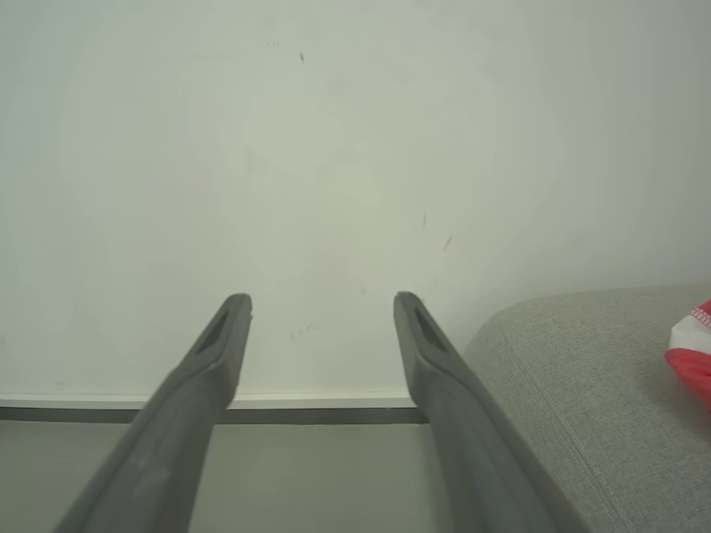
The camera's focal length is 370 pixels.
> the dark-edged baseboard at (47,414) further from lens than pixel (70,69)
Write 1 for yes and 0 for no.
1
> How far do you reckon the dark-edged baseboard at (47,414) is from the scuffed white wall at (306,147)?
29 inches.
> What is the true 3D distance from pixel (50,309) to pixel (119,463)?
27 inches.
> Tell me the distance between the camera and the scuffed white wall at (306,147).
18 inches.
